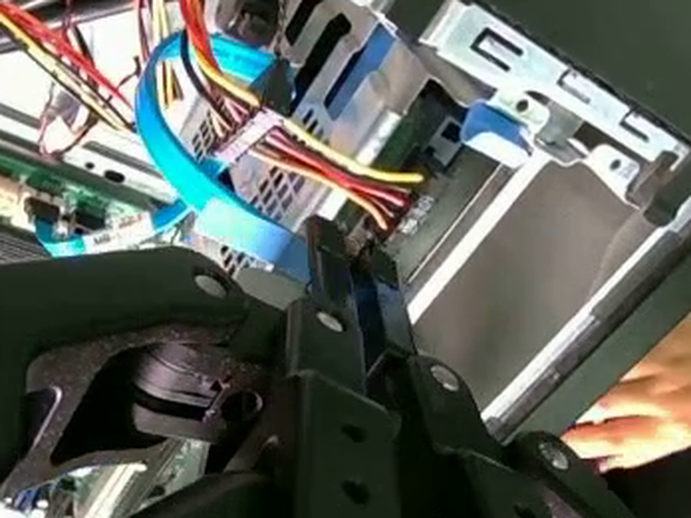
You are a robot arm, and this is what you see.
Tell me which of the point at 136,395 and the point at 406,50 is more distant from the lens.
the point at 406,50
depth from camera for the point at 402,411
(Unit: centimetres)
12.3cm
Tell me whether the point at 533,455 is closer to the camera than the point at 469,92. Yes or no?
yes
